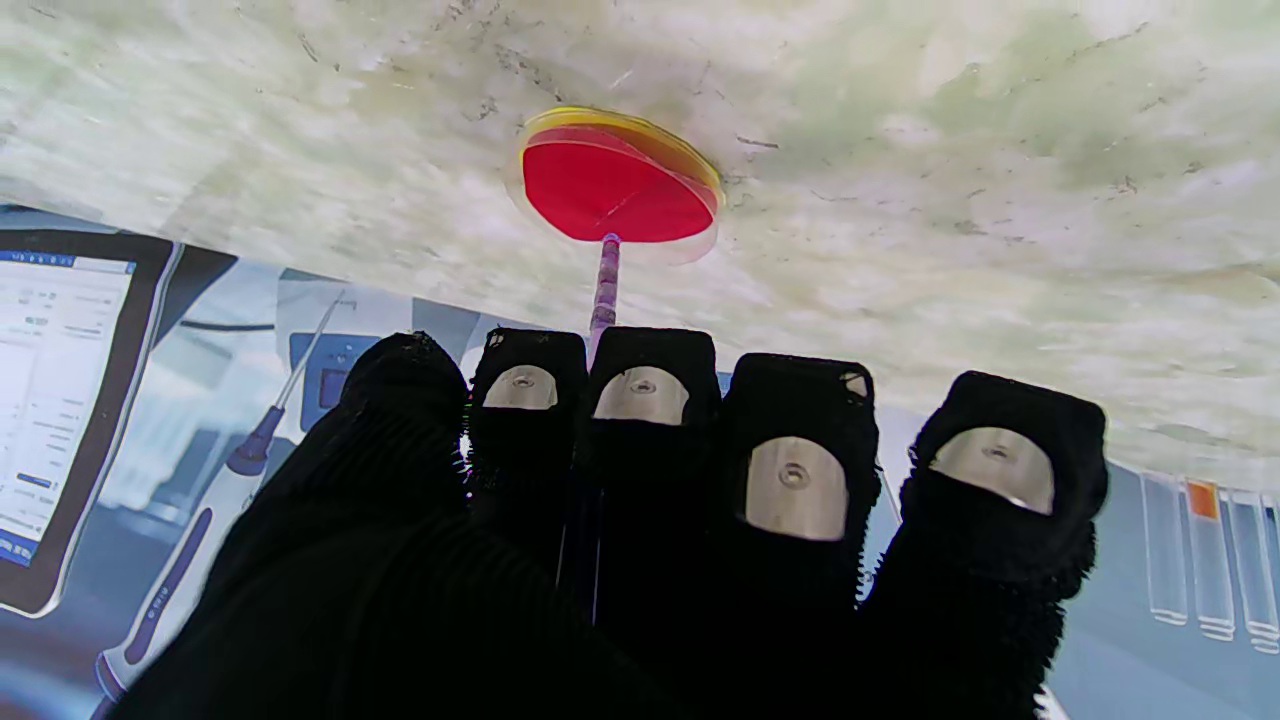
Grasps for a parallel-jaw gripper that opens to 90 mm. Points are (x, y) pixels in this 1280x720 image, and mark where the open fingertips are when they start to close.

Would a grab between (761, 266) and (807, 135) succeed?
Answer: No

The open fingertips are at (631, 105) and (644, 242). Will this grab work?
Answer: Yes

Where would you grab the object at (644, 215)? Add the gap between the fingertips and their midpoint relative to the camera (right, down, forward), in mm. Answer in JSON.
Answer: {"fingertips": [[519, 176], [731, 202]], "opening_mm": 90, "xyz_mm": [-6, -68, 220]}

